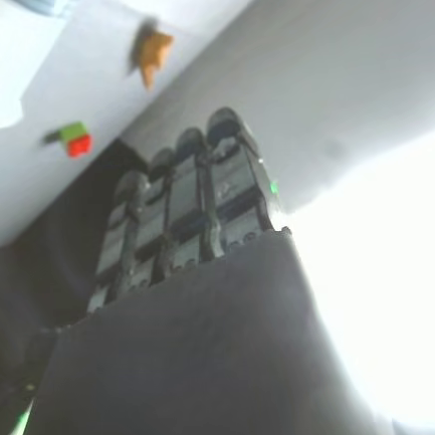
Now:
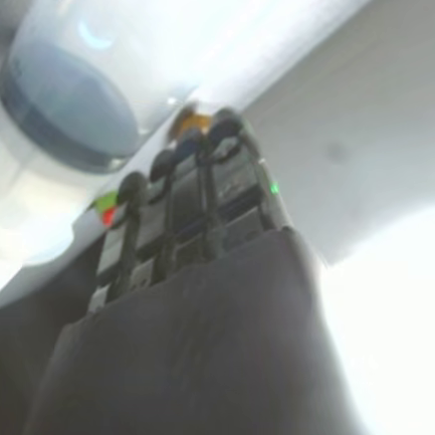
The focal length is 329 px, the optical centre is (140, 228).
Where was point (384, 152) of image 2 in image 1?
[344, 96]
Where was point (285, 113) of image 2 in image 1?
[253, 58]
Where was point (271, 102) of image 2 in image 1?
[239, 48]
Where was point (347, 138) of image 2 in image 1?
[310, 82]
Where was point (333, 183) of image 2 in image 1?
[296, 129]
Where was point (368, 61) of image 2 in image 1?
[330, 3]
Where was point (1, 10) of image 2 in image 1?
out of view
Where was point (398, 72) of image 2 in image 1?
[358, 14]
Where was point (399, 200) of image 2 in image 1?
[357, 144]
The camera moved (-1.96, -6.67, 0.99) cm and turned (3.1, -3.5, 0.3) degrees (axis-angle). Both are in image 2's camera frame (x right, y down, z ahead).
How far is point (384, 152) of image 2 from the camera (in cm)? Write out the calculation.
In image 1: (344, 96)
Lens distortion: small
With the camera's turn undone = (344, 96) rotated by (-3.1, 3.5, -0.3) degrees = (368, 110)
Shift in y = 110 - 152 = -42 px
Pixels from centre = 110 - 228 = -118 px
Depth = (focal length * move down - pixels from centre * move ahead) / shift = (329 * (-6.67) - (-118) * 0.99) / (-42) = (-2194.43 - (-116.82)) / (-42) = -2077.61 / (-42) = 49.5 cm
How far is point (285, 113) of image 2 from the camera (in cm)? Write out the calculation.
In image 1: (253, 58)
Lens distortion: small
With the camera's turn undone = (253, 58) rotated by (-3.1, 3.5, -0.3) degrees = (272, 76)
Shift in y = 76 - 113 = -37 px
Pixels from centre = 76 - 228 = -152 px
Depth = (focal length * move down - pixels from centre * move ahead) / shift = (329 * (-6.67) - (-152) * 0.99) / (-37) = (-2194.43 - (-150.48)) / (-37) = -2043.95 / (-37) = 55.2 cm
